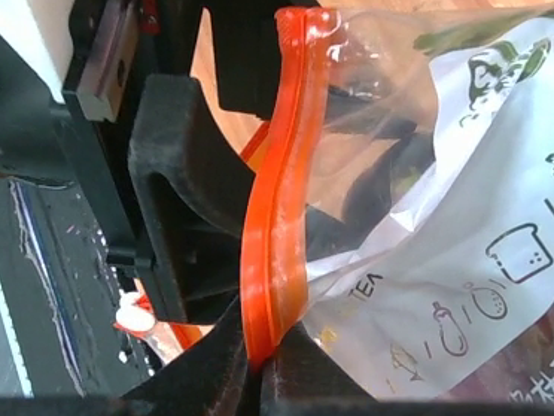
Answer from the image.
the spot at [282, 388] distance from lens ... 0.08 m
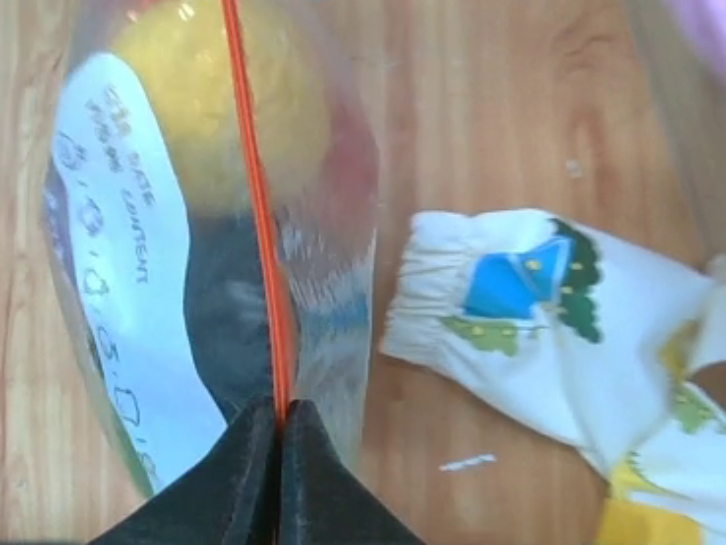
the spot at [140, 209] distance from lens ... 0.19 m
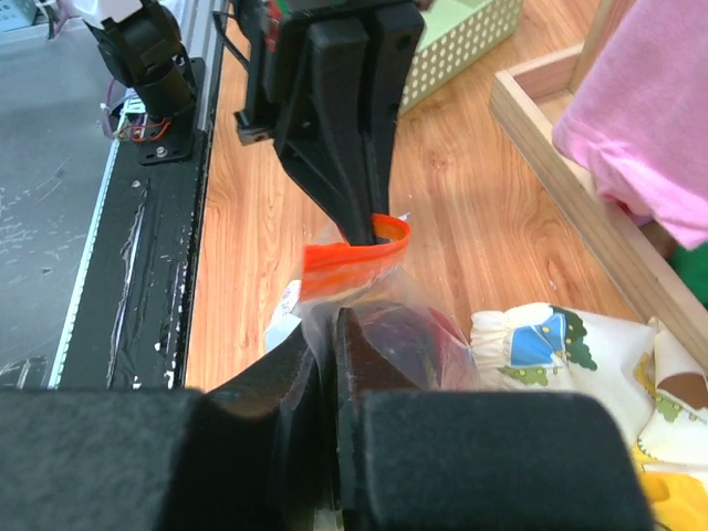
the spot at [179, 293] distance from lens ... 0.45 m
